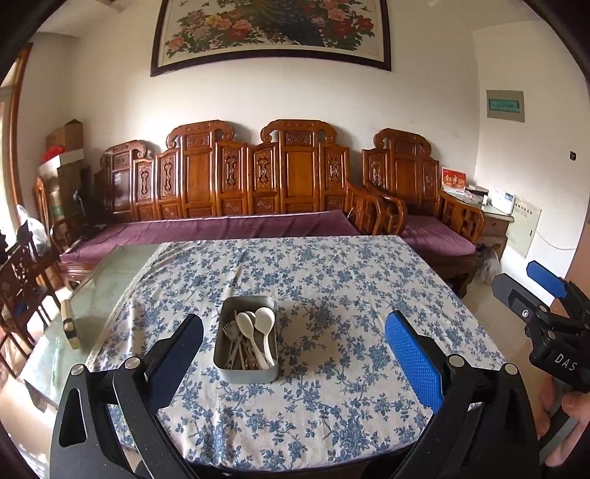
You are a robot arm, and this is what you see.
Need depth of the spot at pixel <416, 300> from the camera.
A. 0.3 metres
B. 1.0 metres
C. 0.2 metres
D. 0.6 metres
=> D. 0.6 metres
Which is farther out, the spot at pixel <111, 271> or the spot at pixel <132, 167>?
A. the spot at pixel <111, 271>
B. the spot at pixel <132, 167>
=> B. the spot at pixel <132, 167>
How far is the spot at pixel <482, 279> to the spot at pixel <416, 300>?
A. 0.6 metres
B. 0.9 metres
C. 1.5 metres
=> C. 1.5 metres
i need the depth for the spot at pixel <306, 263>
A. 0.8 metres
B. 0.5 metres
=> A. 0.8 metres
